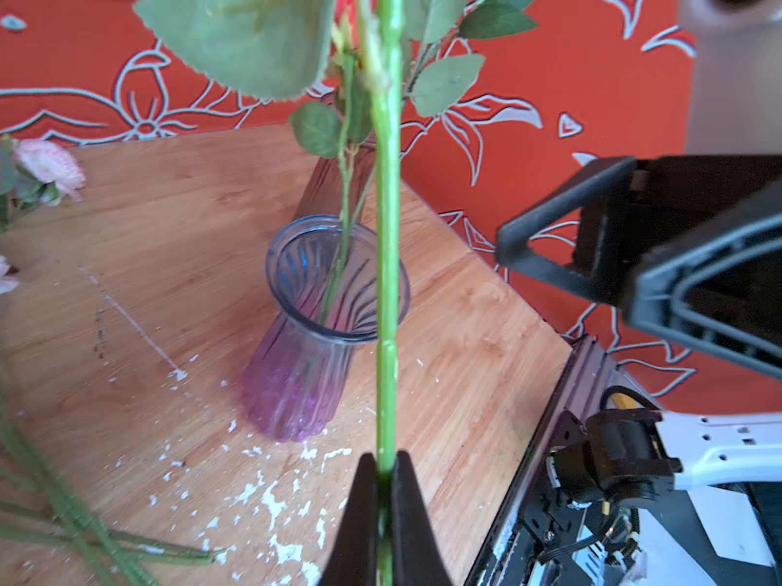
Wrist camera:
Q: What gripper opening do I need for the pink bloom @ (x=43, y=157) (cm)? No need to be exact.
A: 4
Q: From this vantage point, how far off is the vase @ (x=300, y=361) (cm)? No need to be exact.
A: 25
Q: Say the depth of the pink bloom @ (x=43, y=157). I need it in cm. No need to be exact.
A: 37
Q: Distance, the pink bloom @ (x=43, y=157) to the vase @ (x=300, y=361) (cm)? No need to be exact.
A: 39
